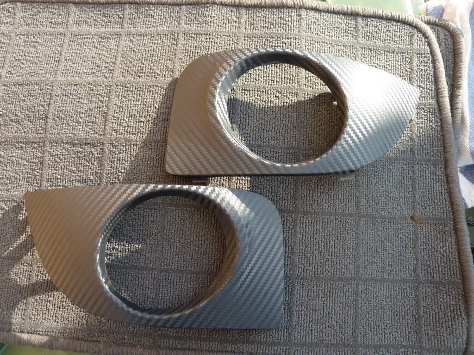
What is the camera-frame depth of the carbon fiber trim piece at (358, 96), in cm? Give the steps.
Opposite edges: (171, 111), (415, 111)
Real span parallel to the image plane ~ 22.9 cm
Apparent span = 415 - 171 = 244 px
Focal length ~ 340 px
Distance from the camera = focal length * real span / apparent span = 340 * 22.9 / 244 = 31.9 cm
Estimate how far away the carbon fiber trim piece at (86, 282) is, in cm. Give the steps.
Opposite edges: (37, 253), (284, 253)
Real span parallel to the image plane ~ 21.7 cm
Apparent span = 284 - 37 = 247 px
Distance from the camera = focal length * real span / apparent span = 340 * 21.7 / 247 = 29.9 cm
